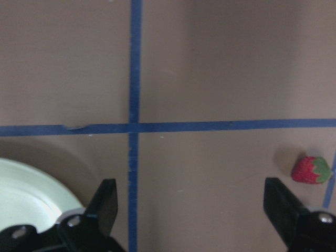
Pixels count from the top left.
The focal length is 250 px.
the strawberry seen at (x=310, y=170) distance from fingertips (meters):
0.167
